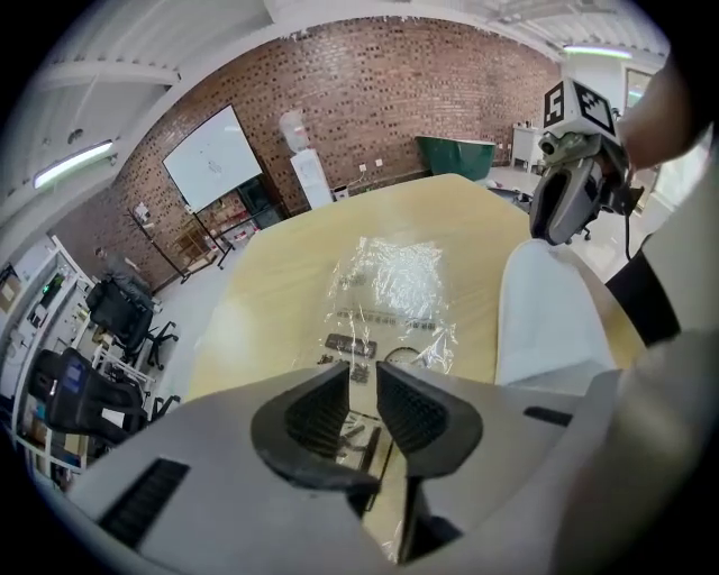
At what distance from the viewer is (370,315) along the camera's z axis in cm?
18.1

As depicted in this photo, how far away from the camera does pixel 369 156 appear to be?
212.7cm

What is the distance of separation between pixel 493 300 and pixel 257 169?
2.357 meters

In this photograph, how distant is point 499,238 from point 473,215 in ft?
0.242

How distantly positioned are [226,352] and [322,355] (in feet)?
0.488

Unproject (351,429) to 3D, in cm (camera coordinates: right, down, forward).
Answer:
(-0.8, 12.0, 11.2)

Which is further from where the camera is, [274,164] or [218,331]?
[274,164]

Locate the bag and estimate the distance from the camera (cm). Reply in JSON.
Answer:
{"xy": [393, 288], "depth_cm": 19.8}

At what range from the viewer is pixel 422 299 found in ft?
0.582

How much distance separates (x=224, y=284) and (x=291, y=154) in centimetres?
194.5

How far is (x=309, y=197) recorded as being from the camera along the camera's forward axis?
2.114m

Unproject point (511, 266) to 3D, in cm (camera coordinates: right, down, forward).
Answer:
(18.1, -1.8, 16.6)

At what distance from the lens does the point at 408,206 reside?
322 mm

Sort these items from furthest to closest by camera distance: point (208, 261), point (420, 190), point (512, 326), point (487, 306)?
point (208, 261), point (420, 190), point (487, 306), point (512, 326)

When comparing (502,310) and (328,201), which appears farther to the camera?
(328,201)

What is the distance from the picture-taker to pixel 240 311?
0.761 ft

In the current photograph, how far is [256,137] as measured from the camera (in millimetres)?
1621

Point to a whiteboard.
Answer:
[214,157]

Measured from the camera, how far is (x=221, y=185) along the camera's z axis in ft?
5.146
